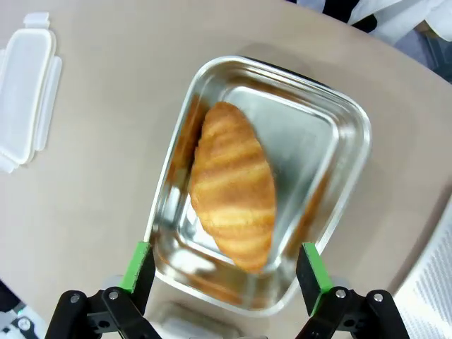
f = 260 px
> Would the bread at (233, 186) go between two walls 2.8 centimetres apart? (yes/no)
No.
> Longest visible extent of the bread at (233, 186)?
My estimate is 12.6 centimetres.
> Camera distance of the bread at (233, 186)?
The depth is 18.3 centimetres.
